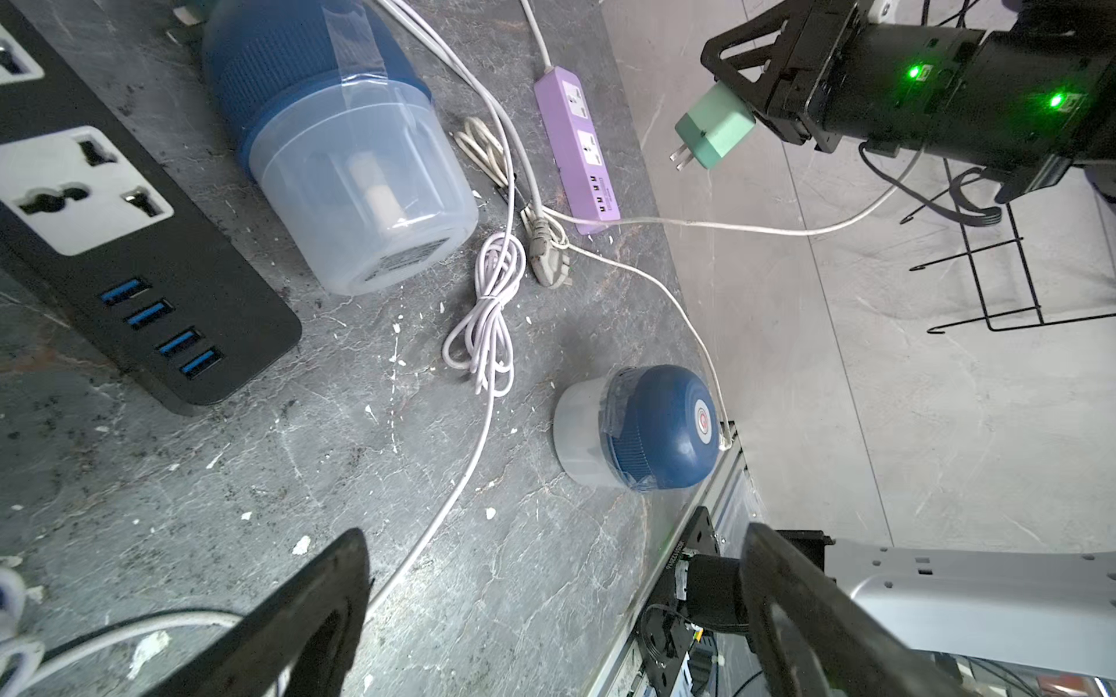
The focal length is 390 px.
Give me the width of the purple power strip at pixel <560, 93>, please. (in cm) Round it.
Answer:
My estimate is 5 cm.
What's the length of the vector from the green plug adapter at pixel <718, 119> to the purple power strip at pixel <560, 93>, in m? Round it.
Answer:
Estimated: 0.18 m.
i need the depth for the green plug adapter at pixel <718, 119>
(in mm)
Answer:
Close to 284 mm.
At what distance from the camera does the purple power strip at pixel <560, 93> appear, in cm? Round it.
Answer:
Somewhere near 40 cm.
